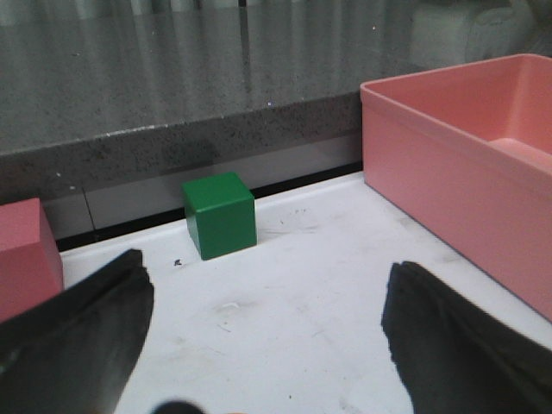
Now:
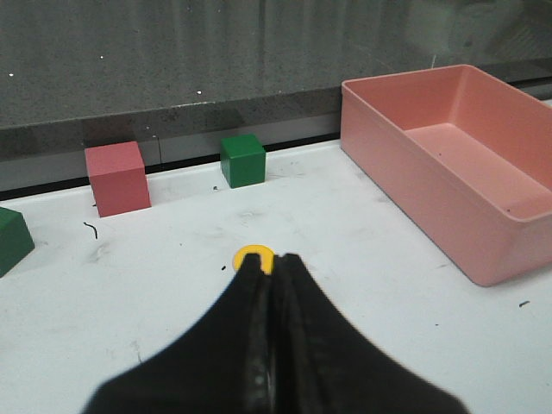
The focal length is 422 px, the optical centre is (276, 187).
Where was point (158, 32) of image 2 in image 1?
[103, 52]
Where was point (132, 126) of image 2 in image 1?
[31, 173]
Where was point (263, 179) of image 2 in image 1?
[254, 241]
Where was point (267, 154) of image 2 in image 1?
[257, 202]
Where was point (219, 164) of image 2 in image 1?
[185, 223]
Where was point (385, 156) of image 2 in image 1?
[447, 187]
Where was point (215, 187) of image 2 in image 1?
[177, 261]
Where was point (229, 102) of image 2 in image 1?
[192, 124]
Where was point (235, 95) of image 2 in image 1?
[201, 114]
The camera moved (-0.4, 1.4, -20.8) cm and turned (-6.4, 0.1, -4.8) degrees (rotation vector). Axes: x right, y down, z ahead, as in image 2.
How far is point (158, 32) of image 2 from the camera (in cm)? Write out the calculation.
Match in image 1: (103, 52)
Lens distortion: small
Corrected for the turn = (103, 52) rotated by (6.4, -0.1, 4.8) degrees = (109, -17)
Parallax in x = 109 − 158 = -49 px
Pixels from centre = 109 − 276 = -167 px
Depth = (focal length × move right − pixels from centre × move ahead) / parallax = (422 × (-0.4) − (-167) × (-20.8)) / (-49) = (-168.8 − 3473.6) / (-49) = -3642.4 / (-49) = 74.3 cm
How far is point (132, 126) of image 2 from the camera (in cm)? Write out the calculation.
Match in image 1: (31, 173)
Lens distortion: small
Corrected for the turn = (31, 173) rotated by (6.4, -0.1, 4.8) degrees = (31, 105)
Parallax in x = 31 − 132 = -101 px
Pixels from centre = 31 − 276 = -245 px
Depth = (focal length × move right − pixels from centre × move ahead) / parallax = (422 × (-0.4) − (-245) × (-20.8)) / (-101) = (-168.8 − 5096) / (-101) = -5264.8 / (-101) = 52.1 cm
